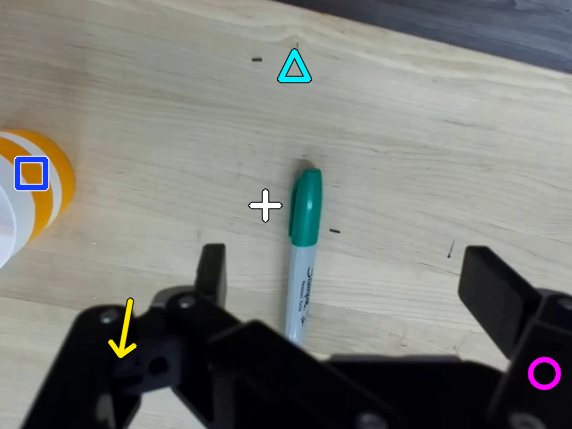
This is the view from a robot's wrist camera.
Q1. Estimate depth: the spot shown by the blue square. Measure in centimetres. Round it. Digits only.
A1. 23

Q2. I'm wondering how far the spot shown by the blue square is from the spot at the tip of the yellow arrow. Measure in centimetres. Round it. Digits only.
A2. 18

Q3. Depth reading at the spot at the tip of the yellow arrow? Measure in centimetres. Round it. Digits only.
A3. 9

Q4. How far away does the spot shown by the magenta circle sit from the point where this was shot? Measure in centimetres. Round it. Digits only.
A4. 9

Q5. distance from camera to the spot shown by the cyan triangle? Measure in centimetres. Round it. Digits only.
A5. 28

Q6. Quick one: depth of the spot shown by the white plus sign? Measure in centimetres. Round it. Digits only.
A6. 30

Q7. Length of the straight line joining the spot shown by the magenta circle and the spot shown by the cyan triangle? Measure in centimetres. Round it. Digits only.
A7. 23

